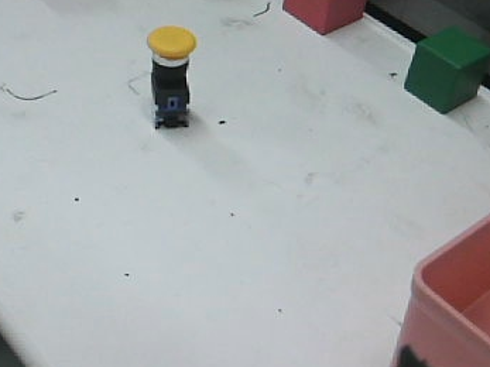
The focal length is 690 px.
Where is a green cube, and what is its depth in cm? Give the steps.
Location: (449, 61)
Edge pixels: (414, 52), (479, 85)
Span in pixels = √((479 − 414)² + (85 − 52)²) = 73 px
True span ≈ 6.5 cm
Distance = focal length × true span ÷ span in pixels = 690 × 6.5 ÷ 73 = 61.4 cm
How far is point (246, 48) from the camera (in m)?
0.671
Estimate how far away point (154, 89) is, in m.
0.559
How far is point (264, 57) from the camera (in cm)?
66.5
